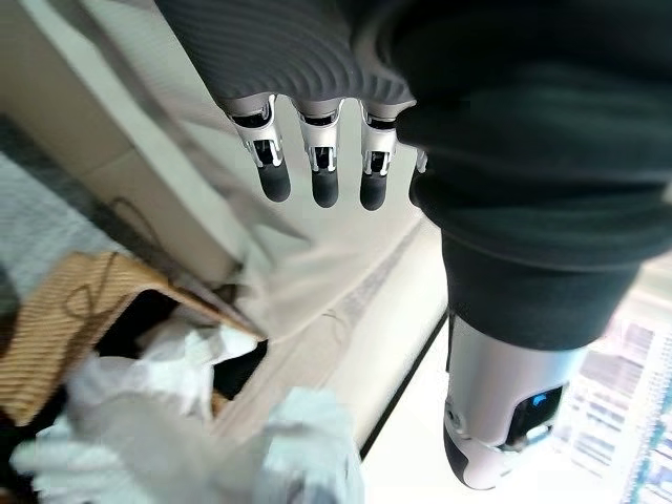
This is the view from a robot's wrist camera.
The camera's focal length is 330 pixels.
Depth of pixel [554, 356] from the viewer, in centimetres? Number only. 8.5
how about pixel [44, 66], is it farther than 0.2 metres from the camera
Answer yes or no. Yes.
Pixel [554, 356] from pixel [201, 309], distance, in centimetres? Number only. 42.7
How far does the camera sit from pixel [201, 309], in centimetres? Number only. 43.4
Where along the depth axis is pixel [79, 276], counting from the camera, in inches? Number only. 18.1
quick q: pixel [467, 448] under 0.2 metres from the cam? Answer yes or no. Yes.
